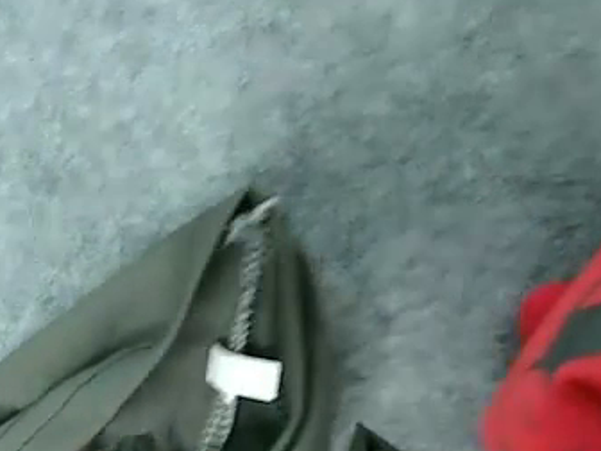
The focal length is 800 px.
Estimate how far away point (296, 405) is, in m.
0.193
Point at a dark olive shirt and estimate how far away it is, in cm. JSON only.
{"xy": [18, 450], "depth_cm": 21.5}
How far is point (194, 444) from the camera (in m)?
0.221
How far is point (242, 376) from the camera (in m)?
0.205
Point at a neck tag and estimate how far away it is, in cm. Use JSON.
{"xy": [244, 376], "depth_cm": 20.4}
